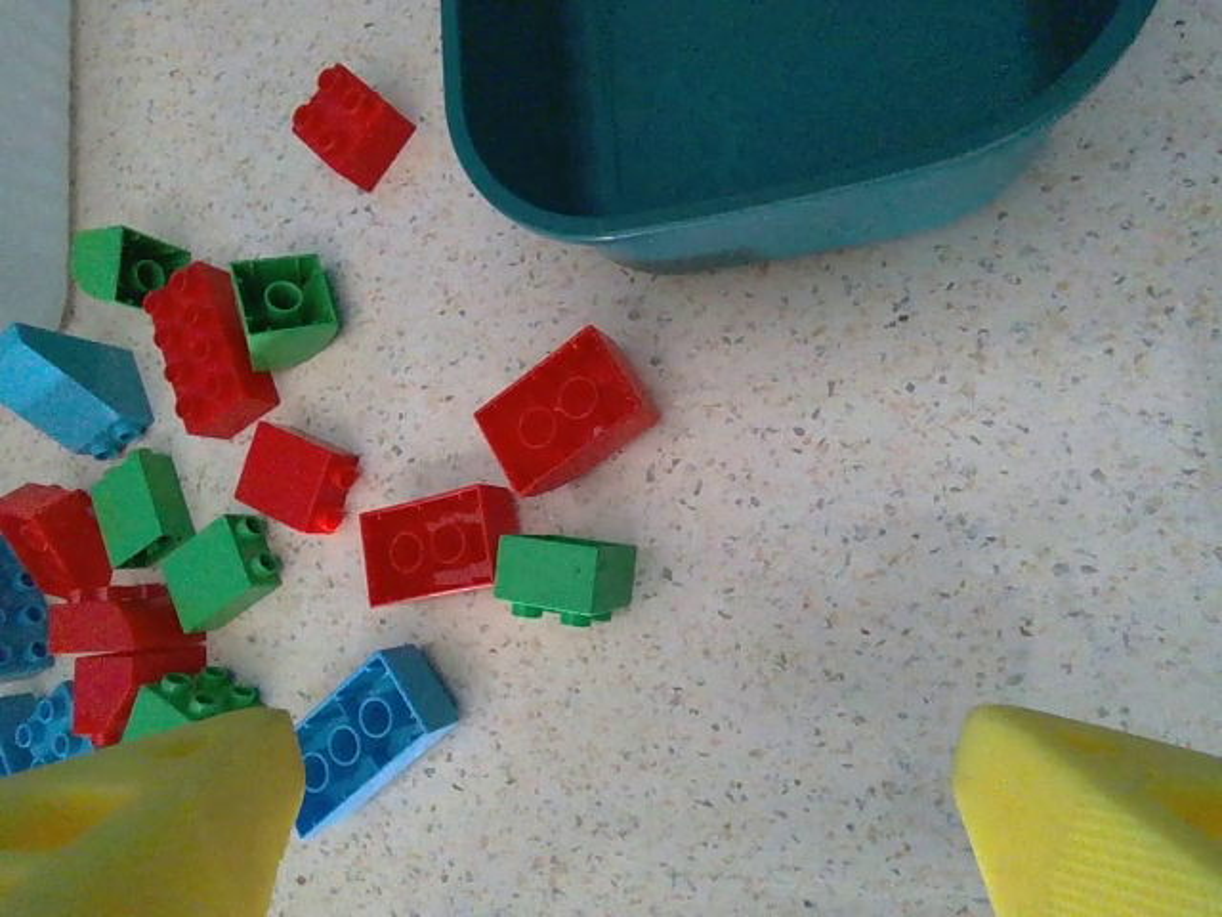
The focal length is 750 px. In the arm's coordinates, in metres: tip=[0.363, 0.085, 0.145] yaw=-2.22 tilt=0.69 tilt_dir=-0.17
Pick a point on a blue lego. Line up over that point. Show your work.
Blue lego: pixel (392, 711)
Where the gripper would land: (787, 643)
Error right in the image ≈ -0.121 m
Error up in the image ≈ -0.023 m
Image right, in the arm's axes = (cos(yaw), sin(yaw)) = (cos(-2.22), sin(-2.22)) = (-0.605, -0.797)
Image up, in the arm's axes = (-sin(yaw), cos(yaw)) = (0.797, -0.605)
Move = error right * image right + error up * image up = -0.121 * (-0.605, -0.797) + (-0.023) * (0.797, -0.605) = (0.055, 0.110) m
New position = tip + move = (0.363, 0.085) + (0.055, 0.110) = (0.418, 0.195) m
Distance to move = sqrt(0.055^2 + 0.110^2) = 0.123 m
Already lined up (within 0.02 m)? 0.123 >= 0.02, so no
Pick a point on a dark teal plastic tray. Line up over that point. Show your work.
Dark teal plastic tray: pixel (676, 134)
Where the gripper would land: (787, 643)
Error right in the image ≈ -0.028 m
Error up in the image ≈ 0.161 m
Image right, in the arm's axes = (cos(yaw), sin(yaw)) = (cos(-2.22), sin(-2.22)) = (-0.605, -0.797)
Image up, in the arm's axes = (-sin(yaw), cos(yaw)) = (0.797, -0.605)
Move = error right * image right + error up * image up = -0.028 * (-0.605, -0.797) + 0.161 * (0.797, -0.605) = (0.145, -0.075) m
New position = tip + move = (0.363, 0.085) + (0.145, -0.075) = (0.508, 0.010) m
Distance to move = sqrt(0.145^2 + (-0.075)^2) = 0.163 m
Already lined up (within 0.02 m)? 0.163 >= 0.02, so no
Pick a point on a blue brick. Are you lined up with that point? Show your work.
Blue brick: pixel (23, 602)
Where the gripper would land: (787, 643)
Error right in the image ≈ -0.331 m
Error up in the image ≈ 0.009 m
Image right, in the arm's axes = (cos(yaw), sin(yaw)) = (cos(-2.22), sin(-2.22)) = (-0.605, -0.797)
Image up, in the arm's axes = (-sin(yaw), cos(yaw)) = (0.797, -0.605)
Move = error right * image right + error up * image up = -0.331 * (-0.605, -0.797) + 0.009 * (0.797, -0.605) = (0.207, 0.258) m
New position = tip + move = (0.363, 0.085) + (0.207, 0.258) = (0.570, 0.343) m
Distance to move = sqrt(0.207^2 + 0.258^2) = 0.331 m
Lined up (within 0.02 m)? 0.331 >= 0.02, so no
